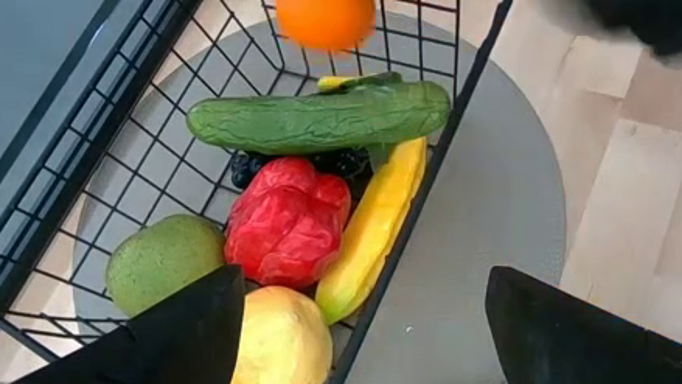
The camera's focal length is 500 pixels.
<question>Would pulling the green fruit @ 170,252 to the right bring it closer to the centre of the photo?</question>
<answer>Yes.</answer>
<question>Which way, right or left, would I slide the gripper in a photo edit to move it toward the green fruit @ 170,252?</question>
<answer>Left.</answer>
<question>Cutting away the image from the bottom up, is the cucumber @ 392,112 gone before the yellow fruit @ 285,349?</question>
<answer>No.</answer>
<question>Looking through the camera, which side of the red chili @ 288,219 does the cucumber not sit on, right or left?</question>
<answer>Left.</answer>
